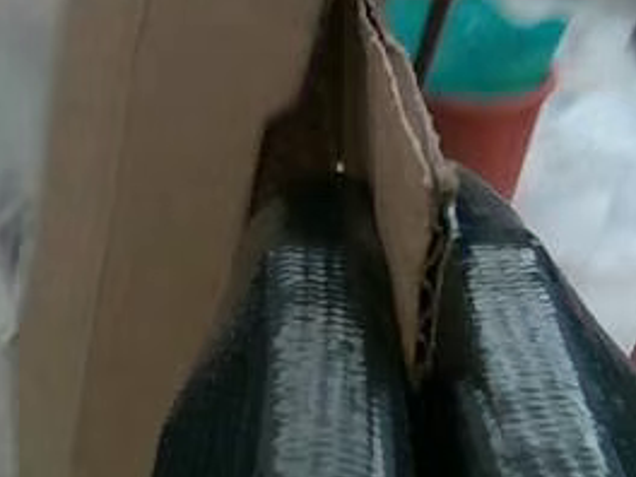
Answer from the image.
**Question:** Of the two, the flattened cardboard box at (157, 34) and pixel (66, 71), which is closest to the camera?
**Answer:** the flattened cardboard box at (157, 34)

**Question:** please estimate depth for pixel (432, 13)
A rough figure will do.
**Answer:** approximately 36 in

**Question:** Distance, pixel (432, 13) to pixel (254, 155)? A rough figure will do.
**Answer:** approximately 33 in

**Question:** Now find how far the flattened cardboard box at (157, 34) is from pixel (56, 83). A rough figure will do.
**Answer:** approximately 2 in

